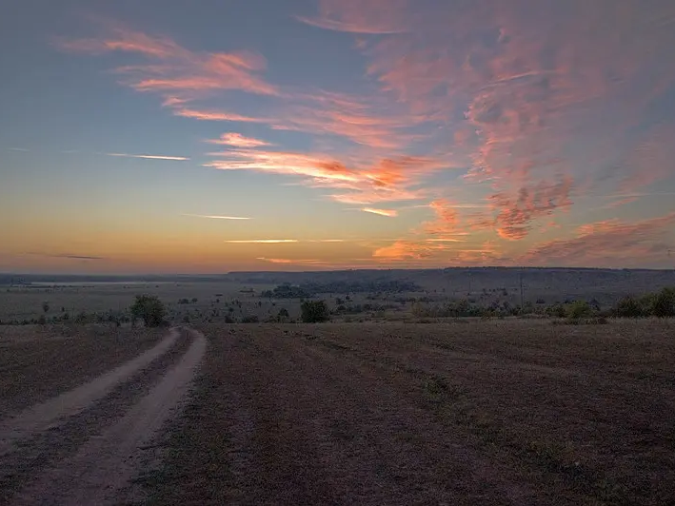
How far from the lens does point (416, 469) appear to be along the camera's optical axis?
27.2 feet

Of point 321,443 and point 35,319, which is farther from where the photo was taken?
point 35,319

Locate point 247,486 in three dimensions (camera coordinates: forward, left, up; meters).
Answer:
(7.59, 1.20, -3.11)

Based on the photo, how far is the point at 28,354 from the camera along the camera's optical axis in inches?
968

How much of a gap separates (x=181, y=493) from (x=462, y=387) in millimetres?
9466

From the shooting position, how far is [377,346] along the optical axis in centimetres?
2700

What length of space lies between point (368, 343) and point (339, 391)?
13566 mm

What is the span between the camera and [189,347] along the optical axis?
29.3 meters

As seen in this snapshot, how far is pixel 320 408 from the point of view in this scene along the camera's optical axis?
42.1 ft

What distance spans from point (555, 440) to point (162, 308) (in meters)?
54.0

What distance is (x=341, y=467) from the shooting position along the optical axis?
8.42 meters

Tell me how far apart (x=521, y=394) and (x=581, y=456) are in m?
5.33

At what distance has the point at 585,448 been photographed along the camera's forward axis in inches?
368

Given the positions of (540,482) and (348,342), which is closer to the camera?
(540,482)

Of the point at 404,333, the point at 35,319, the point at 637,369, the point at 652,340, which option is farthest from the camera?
the point at 35,319

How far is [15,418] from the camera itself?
464 inches

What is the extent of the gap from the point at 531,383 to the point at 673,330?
15952 millimetres

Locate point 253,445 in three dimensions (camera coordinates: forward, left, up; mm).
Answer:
(9679, 1421, -3274)

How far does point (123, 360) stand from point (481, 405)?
1559 centimetres

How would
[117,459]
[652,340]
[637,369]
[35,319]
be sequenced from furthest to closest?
[35,319] > [652,340] > [637,369] > [117,459]

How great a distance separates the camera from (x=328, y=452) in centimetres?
927

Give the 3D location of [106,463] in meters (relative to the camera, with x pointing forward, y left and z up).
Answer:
(8.64, 3.50, -3.20)

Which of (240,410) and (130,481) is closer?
(130,481)
